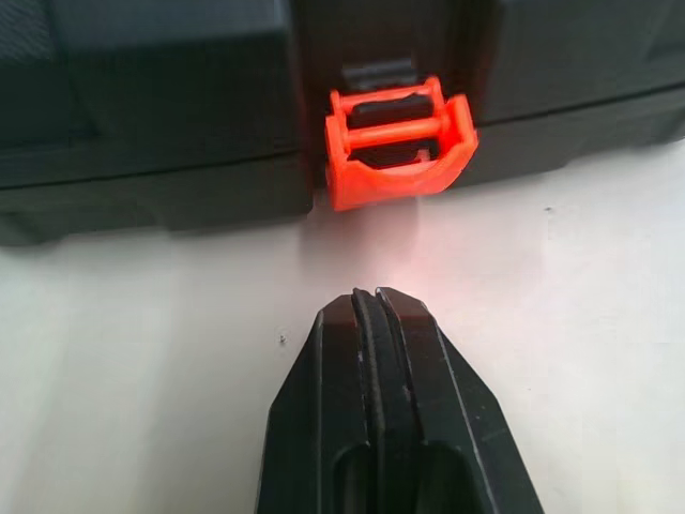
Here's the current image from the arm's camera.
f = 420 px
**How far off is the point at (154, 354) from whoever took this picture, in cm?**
Approximately 9.8 centimetres

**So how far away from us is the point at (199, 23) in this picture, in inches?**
Approximately 2.5 inches

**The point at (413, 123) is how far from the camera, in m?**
Approximately 0.081 metres

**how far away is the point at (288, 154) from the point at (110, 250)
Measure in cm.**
Approximately 6.0 centimetres

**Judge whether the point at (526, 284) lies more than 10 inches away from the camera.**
No

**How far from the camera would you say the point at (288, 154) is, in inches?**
Approximately 3.4 inches

